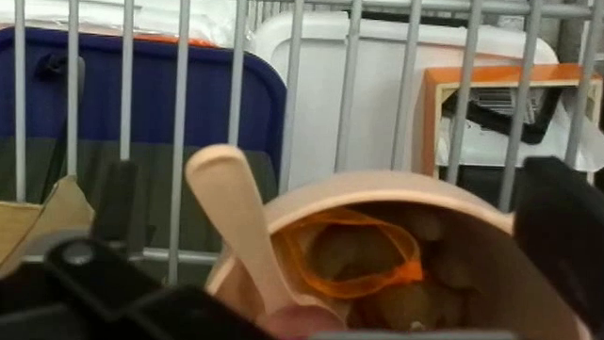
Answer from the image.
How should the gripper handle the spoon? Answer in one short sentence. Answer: Grasp it gently by the raised handle and lift it slowly clear of the rim.
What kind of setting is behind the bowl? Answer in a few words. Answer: A wire cage or rack with stored items
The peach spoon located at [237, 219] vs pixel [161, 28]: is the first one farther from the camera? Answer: No
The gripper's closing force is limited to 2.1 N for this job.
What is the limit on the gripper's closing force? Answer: The closing force is limited to 2.1 N.
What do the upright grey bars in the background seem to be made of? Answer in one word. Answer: Metal
